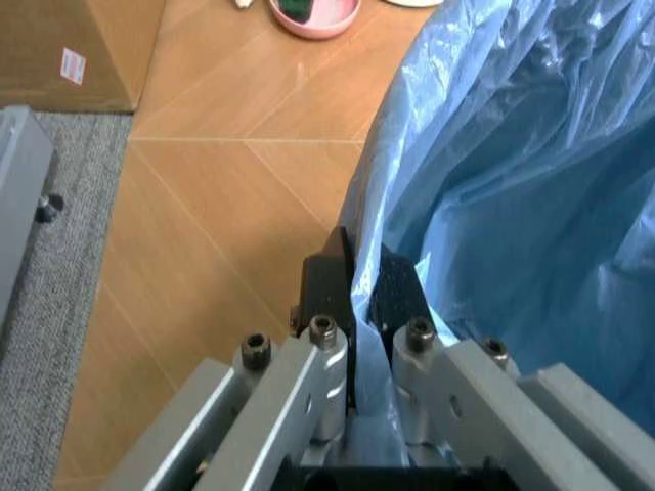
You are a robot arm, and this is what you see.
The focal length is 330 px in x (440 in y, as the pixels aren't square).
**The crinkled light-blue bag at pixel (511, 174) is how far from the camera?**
20.0 cm

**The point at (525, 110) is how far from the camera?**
17.5 cm

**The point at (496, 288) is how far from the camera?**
25.1 cm

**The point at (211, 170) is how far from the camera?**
56.8 cm

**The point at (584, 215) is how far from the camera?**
20.0 cm

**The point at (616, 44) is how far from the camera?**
15.3 cm

